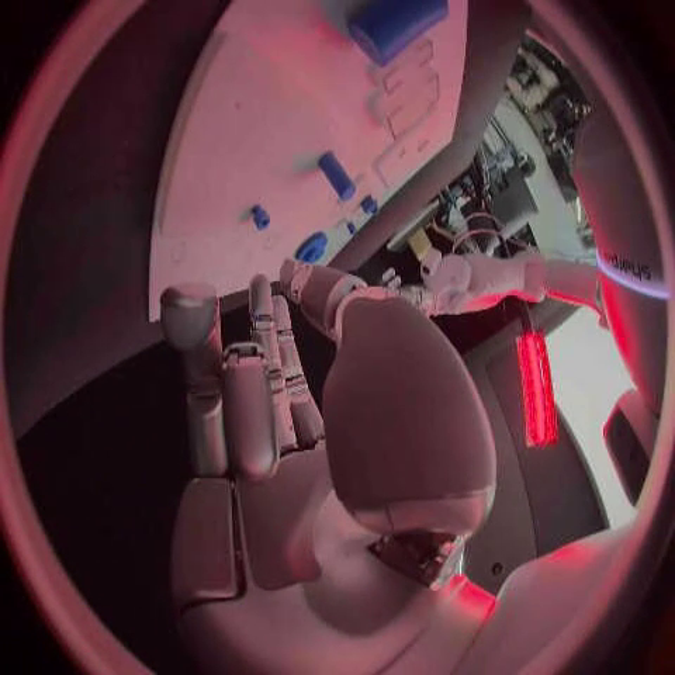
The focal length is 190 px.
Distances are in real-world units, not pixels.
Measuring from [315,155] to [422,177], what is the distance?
351 millimetres

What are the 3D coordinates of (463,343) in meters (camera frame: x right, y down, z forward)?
(2.288, 0.093, 2.848)

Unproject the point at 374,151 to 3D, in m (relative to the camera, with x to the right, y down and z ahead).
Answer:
(0.052, -0.182, 0.186)

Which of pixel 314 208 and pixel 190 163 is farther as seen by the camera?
pixel 314 208

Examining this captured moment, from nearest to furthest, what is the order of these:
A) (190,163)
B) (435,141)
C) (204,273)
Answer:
(190,163), (204,273), (435,141)

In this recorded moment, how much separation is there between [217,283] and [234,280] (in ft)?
0.098

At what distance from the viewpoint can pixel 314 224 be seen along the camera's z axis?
0.836ft

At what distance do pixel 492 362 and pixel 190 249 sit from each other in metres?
3.362

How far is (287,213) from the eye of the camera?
0.191 m

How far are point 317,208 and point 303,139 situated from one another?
0.342 feet

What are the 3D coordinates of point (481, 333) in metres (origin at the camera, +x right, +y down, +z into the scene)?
(2.558, -0.044, 2.657)

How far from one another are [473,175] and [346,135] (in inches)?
31.28

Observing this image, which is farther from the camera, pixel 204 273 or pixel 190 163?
pixel 204 273

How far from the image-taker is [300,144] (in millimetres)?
123

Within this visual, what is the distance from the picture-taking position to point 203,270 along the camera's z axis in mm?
161

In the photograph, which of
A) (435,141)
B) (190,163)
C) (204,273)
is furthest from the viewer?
(435,141)

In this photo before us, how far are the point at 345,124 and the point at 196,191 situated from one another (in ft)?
0.434

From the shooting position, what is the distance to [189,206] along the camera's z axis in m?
0.096

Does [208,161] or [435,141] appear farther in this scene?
[435,141]

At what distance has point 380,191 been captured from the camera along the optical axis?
29.5cm

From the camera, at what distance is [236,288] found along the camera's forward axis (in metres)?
0.246

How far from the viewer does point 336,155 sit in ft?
0.523

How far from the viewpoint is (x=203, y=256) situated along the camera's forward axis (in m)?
0.146
